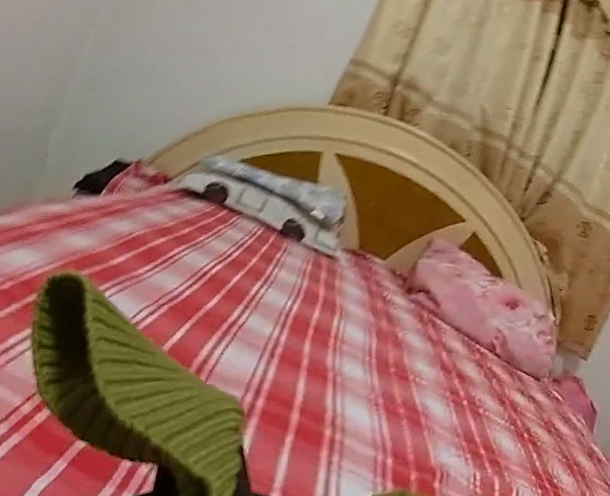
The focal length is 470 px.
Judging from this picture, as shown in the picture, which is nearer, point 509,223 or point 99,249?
point 99,249

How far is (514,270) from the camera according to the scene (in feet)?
5.249

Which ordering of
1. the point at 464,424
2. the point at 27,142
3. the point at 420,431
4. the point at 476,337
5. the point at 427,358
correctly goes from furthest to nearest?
the point at 27,142
the point at 476,337
the point at 427,358
the point at 464,424
the point at 420,431

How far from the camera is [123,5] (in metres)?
1.609

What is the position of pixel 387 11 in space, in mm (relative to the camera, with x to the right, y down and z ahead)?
(346, -891, 1572)

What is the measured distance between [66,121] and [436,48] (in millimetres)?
1454

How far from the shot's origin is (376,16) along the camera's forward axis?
5.189 ft

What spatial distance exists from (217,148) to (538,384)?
50.85 inches

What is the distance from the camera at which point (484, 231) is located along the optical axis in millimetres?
1597

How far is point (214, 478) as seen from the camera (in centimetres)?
7.6

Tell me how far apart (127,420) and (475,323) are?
4.321 feet

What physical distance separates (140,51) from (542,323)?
1.700 meters

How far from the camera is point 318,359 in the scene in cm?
61.4

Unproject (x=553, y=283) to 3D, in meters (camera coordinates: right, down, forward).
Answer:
(0.986, 0.083, 1.643)

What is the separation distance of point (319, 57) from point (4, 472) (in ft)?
5.449

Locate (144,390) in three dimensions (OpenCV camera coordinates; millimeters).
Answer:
(-28, 24, 74)

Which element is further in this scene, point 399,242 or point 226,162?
point 399,242

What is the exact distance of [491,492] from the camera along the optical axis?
491 mm

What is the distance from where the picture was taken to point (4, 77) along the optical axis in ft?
3.992

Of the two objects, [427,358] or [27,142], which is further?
[27,142]

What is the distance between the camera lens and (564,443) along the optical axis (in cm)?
82.9

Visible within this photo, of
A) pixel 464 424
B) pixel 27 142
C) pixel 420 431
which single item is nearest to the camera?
pixel 420 431

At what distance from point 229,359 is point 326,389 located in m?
0.128
